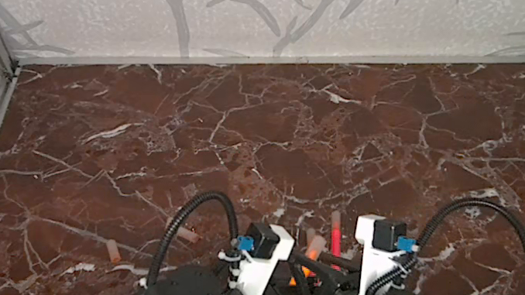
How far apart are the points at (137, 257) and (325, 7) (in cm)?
61.8
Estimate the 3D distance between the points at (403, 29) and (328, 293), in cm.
75.1
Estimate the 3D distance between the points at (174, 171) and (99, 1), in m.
0.388
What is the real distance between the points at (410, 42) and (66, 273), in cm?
84.0
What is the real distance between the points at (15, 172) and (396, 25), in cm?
82.3
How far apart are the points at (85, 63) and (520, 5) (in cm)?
93.0
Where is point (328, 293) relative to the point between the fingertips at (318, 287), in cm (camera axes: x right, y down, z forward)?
0.2, -2.0, -8.3
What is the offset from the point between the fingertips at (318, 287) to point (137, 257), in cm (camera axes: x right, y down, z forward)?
-27.5, 2.4, 23.9
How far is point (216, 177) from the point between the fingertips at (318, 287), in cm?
38.9
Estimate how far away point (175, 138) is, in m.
1.113
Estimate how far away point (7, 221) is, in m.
0.997
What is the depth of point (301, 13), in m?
1.199
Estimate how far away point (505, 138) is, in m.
1.114
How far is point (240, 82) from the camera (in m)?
1.206
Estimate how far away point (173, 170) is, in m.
1.065
